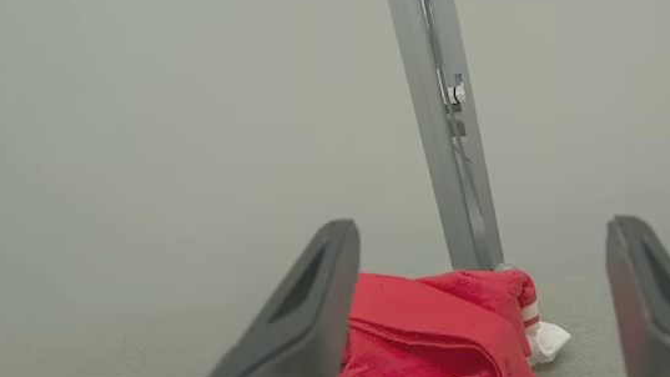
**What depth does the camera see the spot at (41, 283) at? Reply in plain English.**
From the lens, the spot at (41, 283) is about 44.7 in away.

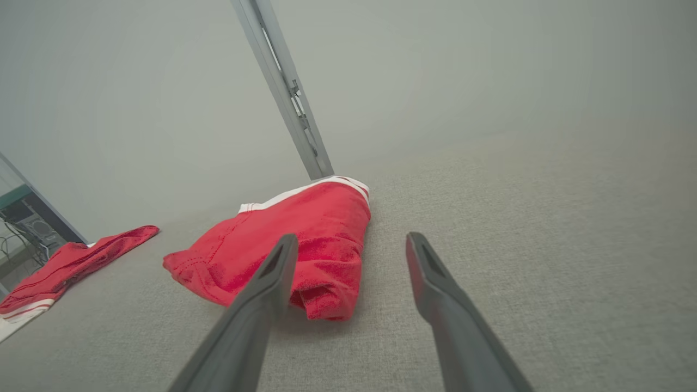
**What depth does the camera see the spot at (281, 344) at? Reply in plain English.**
From the lens, the spot at (281, 344) is about 7.7 in away.

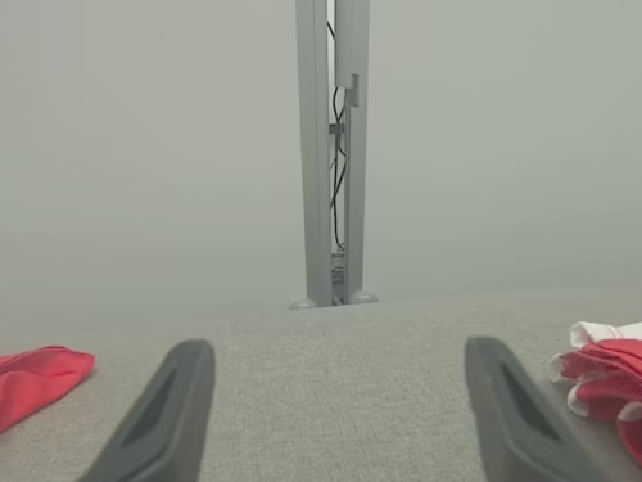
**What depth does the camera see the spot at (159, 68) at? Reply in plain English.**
From the lens, the spot at (159, 68) is about 25.9 in away.

